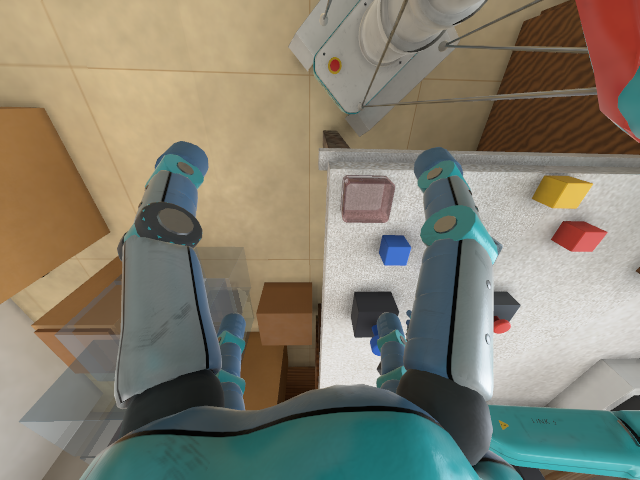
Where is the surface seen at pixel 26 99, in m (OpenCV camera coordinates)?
(-1.307, -0.626, 1.007)

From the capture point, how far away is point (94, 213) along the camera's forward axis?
1.264 metres

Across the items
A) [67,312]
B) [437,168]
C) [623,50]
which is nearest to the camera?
[437,168]

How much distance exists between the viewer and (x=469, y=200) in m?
0.067

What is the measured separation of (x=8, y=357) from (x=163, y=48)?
7.797ft

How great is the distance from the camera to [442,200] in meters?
0.069

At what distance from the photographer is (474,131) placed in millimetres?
1122

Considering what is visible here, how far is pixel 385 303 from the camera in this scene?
0.569 m

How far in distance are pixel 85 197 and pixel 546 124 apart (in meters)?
2.122

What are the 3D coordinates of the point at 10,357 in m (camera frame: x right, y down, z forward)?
(-2.231, 0.847, 1.630)

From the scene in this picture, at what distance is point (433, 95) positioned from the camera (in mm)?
1037

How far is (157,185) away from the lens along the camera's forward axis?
6.6cm

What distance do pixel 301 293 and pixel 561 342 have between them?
1.205 metres

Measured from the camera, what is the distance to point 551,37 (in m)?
0.802

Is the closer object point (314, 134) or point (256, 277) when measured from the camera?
point (314, 134)

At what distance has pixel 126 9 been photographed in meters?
0.865

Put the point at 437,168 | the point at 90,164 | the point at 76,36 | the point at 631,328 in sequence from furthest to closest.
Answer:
the point at 90,164
the point at 76,36
the point at 631,328
the point at 437,168

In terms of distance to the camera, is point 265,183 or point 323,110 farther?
point 265,183

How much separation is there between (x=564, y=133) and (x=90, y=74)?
1845 mm

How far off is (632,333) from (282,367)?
1.749m

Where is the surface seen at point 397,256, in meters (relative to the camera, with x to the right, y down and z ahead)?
(0.166, 0.035, 0.483)

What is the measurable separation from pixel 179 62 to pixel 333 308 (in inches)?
46.25

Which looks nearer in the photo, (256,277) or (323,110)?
(323,110)
